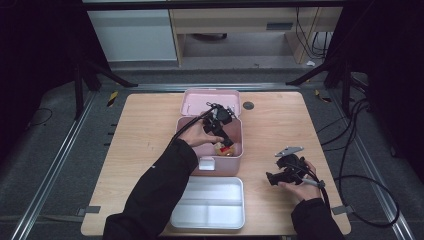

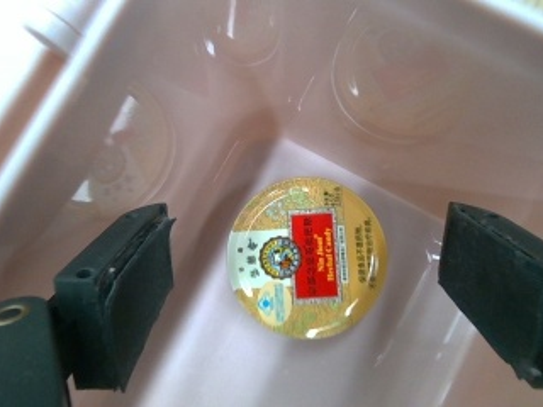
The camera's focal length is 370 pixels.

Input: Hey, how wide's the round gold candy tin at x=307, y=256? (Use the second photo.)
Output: Somewhere near 7.0 centimeters.
